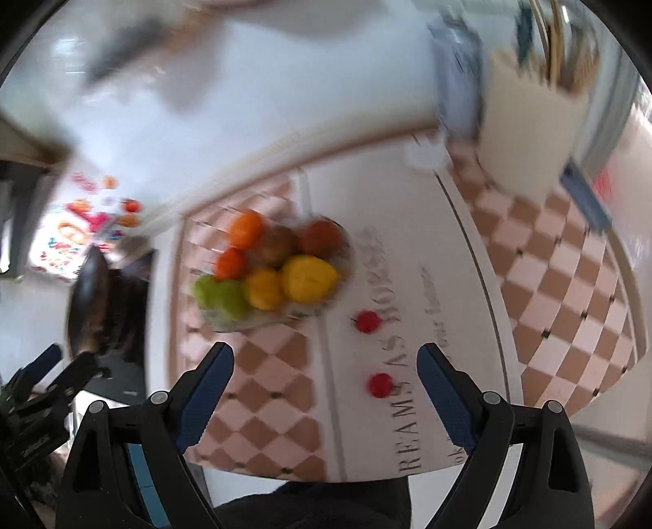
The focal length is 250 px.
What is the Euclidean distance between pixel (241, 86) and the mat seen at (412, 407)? around 52.3 centimeters
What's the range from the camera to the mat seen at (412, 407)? around 26.2 centimeters
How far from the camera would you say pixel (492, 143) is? around 27.5 centimeters
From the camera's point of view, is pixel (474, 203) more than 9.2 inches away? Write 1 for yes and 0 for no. 1
